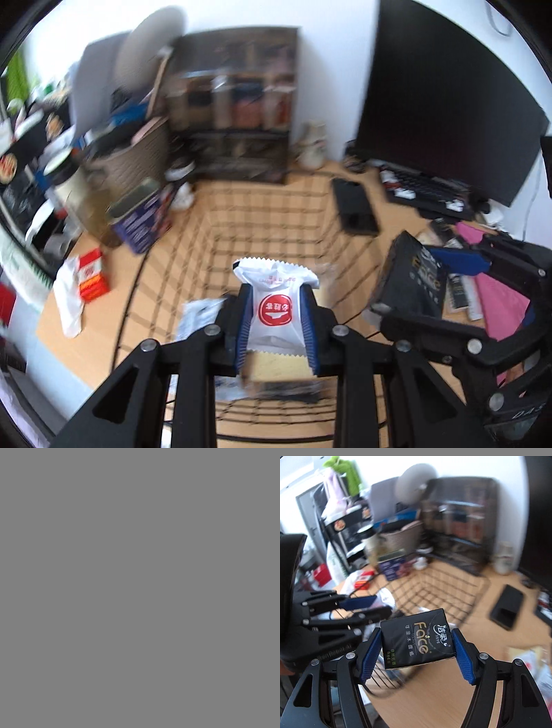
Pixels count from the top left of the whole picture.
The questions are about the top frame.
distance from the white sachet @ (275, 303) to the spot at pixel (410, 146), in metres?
0.369 metres.

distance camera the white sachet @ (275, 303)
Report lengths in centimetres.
12.1 centimetres.

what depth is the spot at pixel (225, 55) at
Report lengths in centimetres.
26.1 centimetres.

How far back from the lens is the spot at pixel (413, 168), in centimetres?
33.6 centimetres.

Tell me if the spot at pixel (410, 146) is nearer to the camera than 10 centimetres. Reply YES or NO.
NO.

